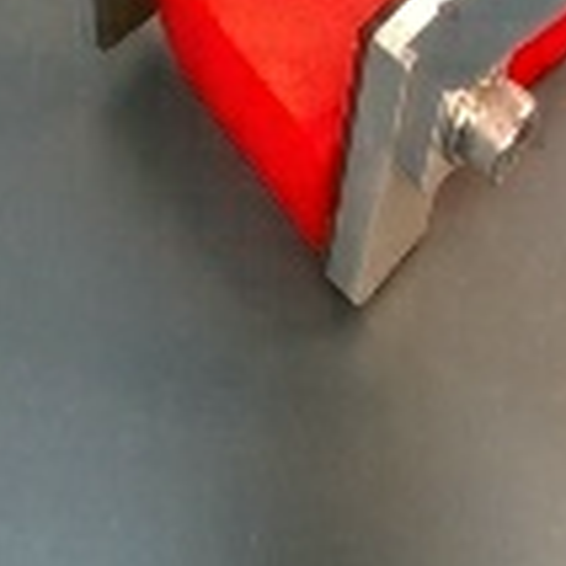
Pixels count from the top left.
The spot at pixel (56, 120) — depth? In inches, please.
About 6.3 inches

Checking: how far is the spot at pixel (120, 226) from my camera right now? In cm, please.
About 14.9 centimetres

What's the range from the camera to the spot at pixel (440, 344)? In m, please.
About 0.139 metres

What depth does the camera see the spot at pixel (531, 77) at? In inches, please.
About 6.4 inches

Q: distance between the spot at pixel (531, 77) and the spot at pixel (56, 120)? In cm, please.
About 9.0 centimetres

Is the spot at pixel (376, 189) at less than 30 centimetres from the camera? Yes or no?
Yes

